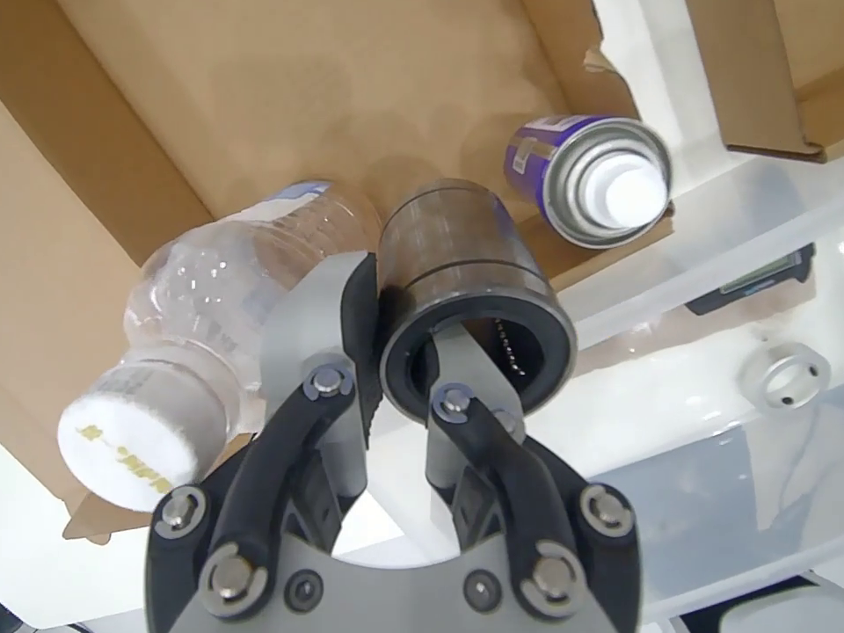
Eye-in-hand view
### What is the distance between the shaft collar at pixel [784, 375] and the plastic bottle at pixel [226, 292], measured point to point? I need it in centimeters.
33.2 centimeters

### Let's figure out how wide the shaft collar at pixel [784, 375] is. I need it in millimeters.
I'd estimate 54 millimeters.

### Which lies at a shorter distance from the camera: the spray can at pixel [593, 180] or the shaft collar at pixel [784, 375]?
I'd say the spray can.

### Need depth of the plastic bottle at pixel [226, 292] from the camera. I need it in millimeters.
Approximately 113 millimeters.

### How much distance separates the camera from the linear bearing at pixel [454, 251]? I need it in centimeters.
Depth: 12.0 centimeters.

